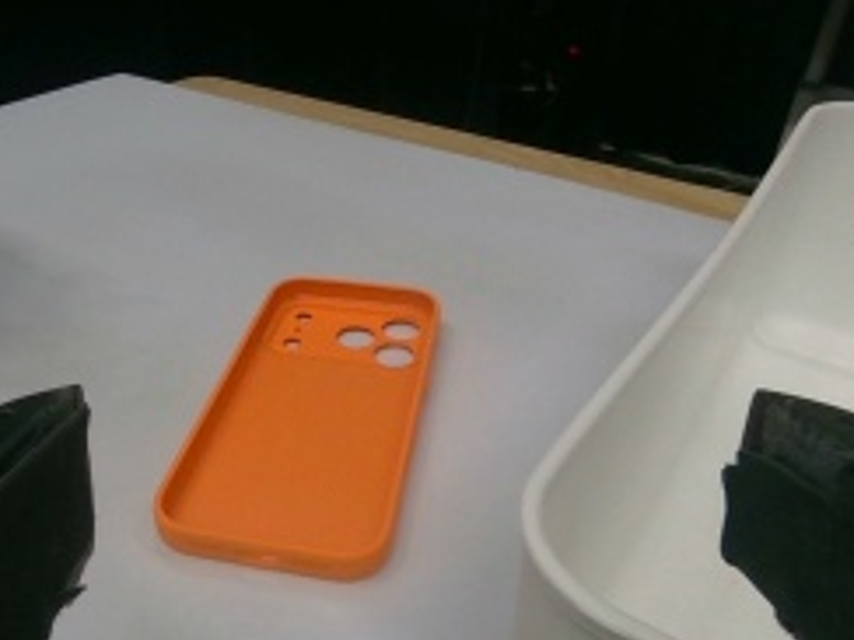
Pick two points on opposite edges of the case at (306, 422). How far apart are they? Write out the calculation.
Actual size ≈ 7.7 cm
Endpoints: (212, 401), (410, 447)
Apparent size = √((410 - 212)² + (447 - 401)²) = 203 px
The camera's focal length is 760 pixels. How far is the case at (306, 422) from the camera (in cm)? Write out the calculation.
Distance = focal length × actual size / apparent size = 760 × 7.7 / 203 = 28.8 cm
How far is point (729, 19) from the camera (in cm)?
157.7
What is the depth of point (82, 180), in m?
0.479
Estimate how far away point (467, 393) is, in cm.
29.5
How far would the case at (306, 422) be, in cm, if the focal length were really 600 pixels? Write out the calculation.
Distance = focal length × actual size / apparent size = 600 × 7.7 / 203 = 22.8 cm
